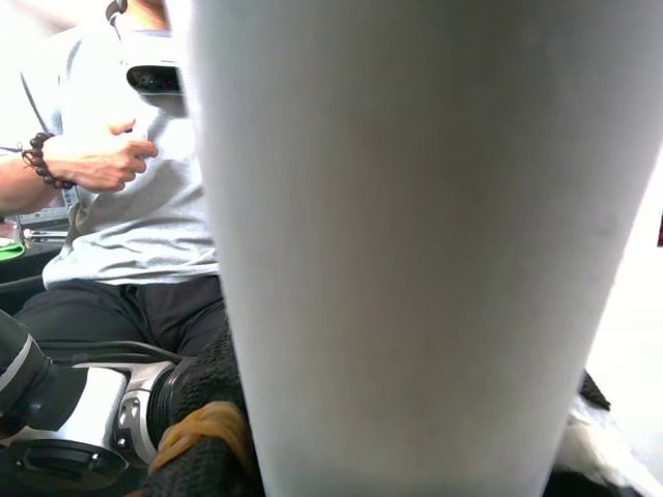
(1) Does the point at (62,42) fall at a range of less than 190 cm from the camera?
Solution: yes
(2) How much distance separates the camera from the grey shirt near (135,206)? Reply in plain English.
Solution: 81.2 cm from the camera.
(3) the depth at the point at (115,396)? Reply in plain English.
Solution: Somewhere near 29.0 cm.
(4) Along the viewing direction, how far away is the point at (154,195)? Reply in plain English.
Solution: It's roughly 81.1 cm from the lens.
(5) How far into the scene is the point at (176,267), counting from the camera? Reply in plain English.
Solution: It's roughly 83.4 cm from the lens.
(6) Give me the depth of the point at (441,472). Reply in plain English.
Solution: The depth is 6.4 cm.
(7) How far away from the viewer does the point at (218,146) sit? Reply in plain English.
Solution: About 5.5 cm from the camera.
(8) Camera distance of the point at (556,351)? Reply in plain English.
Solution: The point at (556,351) sits about 5.8 cm away.
